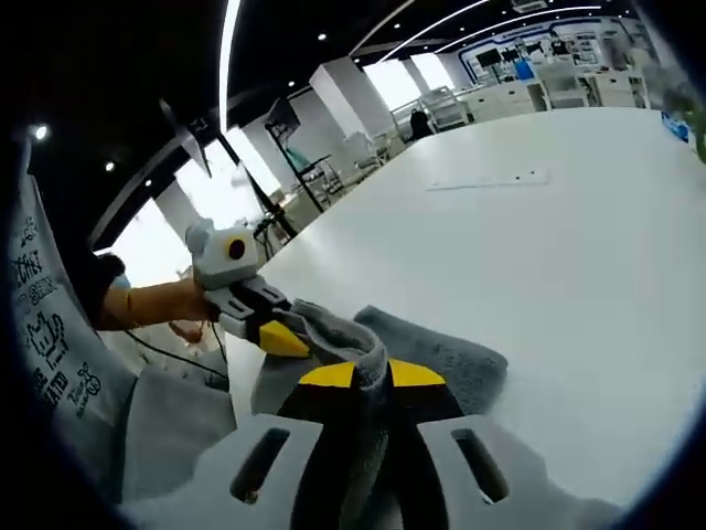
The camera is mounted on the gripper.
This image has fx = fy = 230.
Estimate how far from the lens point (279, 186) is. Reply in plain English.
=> Relative to the camera, point (279, 186) sits at a depth of 459.4 cm.
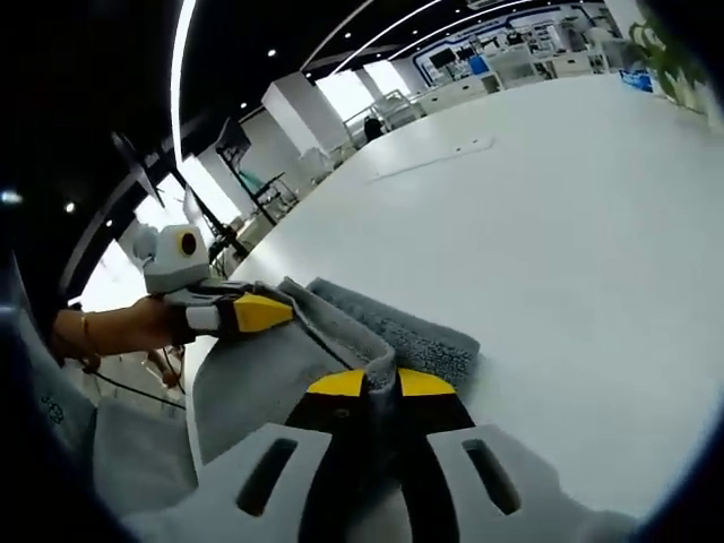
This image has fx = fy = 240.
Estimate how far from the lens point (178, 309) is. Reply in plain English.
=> Relative to the camera, point (178, 309) sits at a depth of 15.5 cm.
